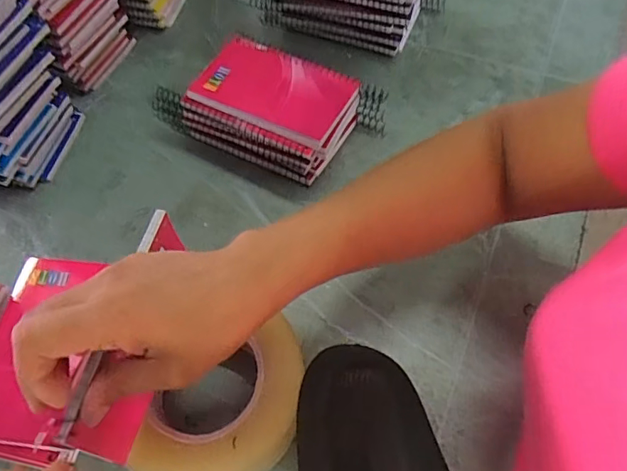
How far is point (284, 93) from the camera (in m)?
0.43
